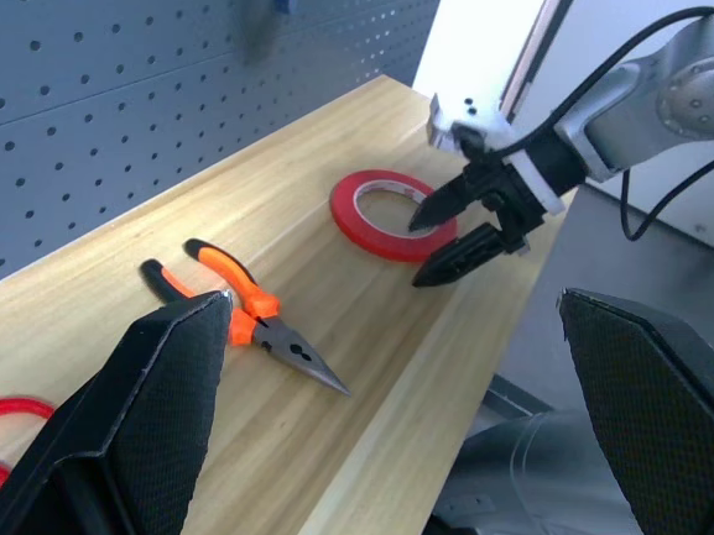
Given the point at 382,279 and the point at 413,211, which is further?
the point at 413,211

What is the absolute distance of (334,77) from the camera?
0.533m

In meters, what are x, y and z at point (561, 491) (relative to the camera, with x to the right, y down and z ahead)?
(0.150, 0.166, 0.358)

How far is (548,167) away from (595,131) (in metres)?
0.036

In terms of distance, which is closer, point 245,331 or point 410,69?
point 245,331

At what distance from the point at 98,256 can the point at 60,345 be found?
73mm

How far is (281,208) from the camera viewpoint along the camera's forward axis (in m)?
0.406

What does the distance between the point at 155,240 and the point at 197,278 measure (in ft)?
0.152

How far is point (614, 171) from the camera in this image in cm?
33.1

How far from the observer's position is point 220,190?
0.400 m

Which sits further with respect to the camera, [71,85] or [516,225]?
[516,225]

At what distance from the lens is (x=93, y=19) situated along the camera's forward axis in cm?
25.7

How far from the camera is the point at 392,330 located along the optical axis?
34.9 cm

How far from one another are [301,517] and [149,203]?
0.254m

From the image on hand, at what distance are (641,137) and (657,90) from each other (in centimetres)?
3.2

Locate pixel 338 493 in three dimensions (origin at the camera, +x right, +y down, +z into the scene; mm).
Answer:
(-11, 124, 262)

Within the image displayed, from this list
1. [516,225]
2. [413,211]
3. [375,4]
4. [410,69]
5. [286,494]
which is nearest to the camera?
[286,494]

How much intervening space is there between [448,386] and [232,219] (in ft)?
0.676

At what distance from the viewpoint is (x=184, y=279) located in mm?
329

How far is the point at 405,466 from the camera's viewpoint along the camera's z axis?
0.283m

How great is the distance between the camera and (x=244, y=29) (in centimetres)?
36.3

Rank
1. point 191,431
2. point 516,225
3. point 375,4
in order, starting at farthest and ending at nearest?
1. point 375,4
2. point 516,225
3. point 191,431

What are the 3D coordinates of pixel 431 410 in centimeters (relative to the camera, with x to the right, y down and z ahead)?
(4.7, 9.3, 31.3)
